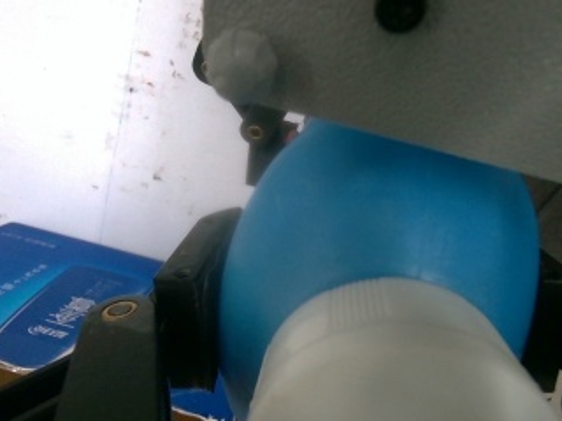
**For point (160, 313) and point (106, 53), which is farther from the camera?**
point (106, 53)

**For point (150, 309) and point (218, 404), which is farther from the camera?**
point (218, 404)

**For point (239, 367) and point (236, 183), which is farther from the camera?**
point (236, 183)

**depth of point (322, 132)
Answer in cm. No need to be exact. Number only.**
7

**Roughly how far is point (322, 132) from point (150, 309) in the actual scene in cm? No need to be exact. Number only.**
5

**how far away is point (218, 404) from point (239, 367)
Answer in cm. No need to be exact. Number only.**
18

